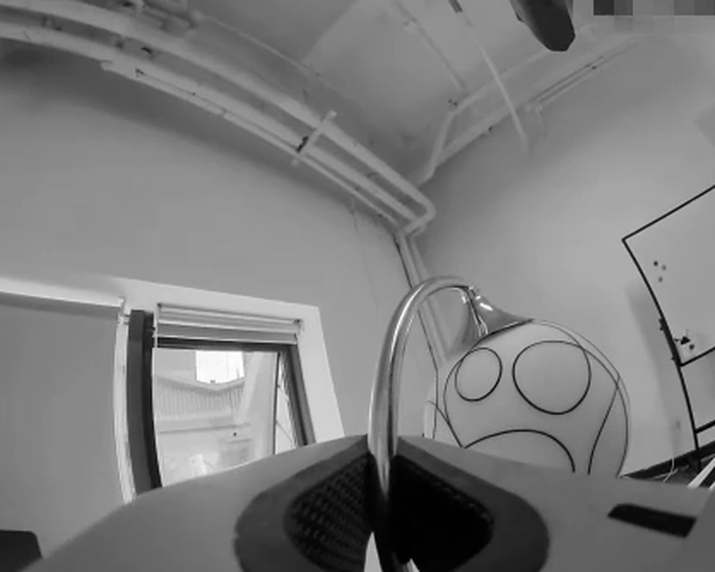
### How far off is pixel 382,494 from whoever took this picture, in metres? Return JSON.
{"answer_m": 0.08}

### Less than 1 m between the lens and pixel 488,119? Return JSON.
{"answer": false}

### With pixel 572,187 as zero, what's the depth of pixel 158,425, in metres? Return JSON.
{"answer_m": -0.85}

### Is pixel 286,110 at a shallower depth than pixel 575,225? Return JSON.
{"answer": true}

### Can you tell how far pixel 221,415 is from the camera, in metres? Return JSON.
{"answer_m": 1.01}

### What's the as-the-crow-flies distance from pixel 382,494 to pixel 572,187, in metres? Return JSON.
{"answer_m": 2.47}

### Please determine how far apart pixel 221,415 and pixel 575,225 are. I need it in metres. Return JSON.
{"answer_m": 2.59}

